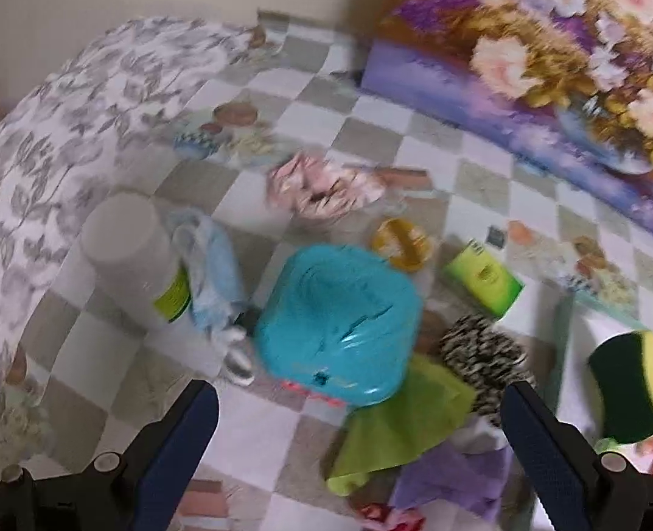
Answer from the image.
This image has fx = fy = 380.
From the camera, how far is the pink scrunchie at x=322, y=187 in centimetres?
Close to 31.3cm.
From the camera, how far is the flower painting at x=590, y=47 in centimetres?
Close to 29.1cm.
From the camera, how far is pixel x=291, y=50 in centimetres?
Close to 45.6cm.
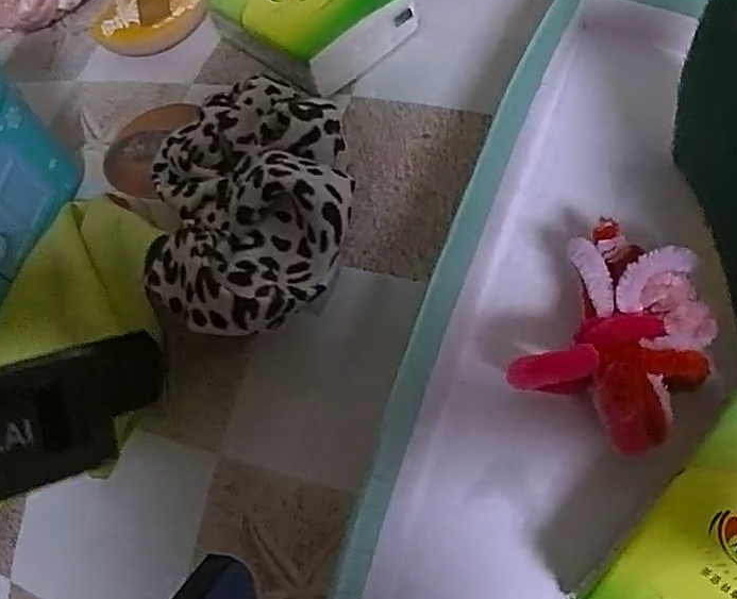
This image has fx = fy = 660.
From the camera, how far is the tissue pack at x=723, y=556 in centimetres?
Close to 11.6cm.
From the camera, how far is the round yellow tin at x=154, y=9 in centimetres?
Close to 24.0cm.
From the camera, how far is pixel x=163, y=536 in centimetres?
Close to 17.5cm.
